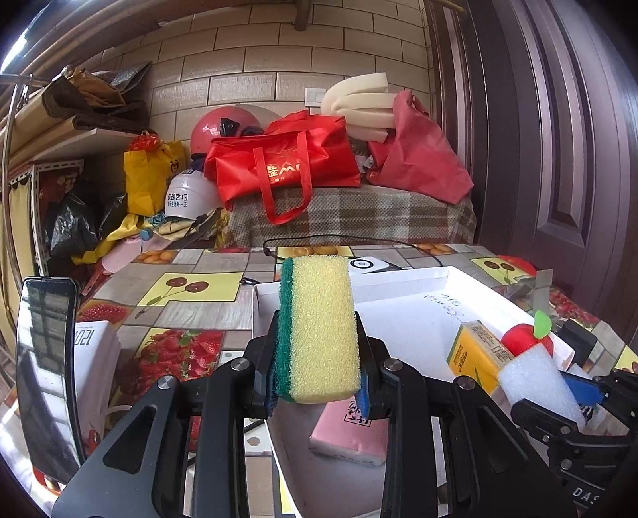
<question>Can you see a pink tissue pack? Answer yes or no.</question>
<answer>yes</answer>
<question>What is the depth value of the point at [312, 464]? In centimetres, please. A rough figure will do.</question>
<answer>12 cm</answer>
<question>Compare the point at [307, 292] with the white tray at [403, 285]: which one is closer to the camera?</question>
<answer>the point at [307, 292]</answer>
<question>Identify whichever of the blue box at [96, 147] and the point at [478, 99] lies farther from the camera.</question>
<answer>I can't see the blue box here.</answer>
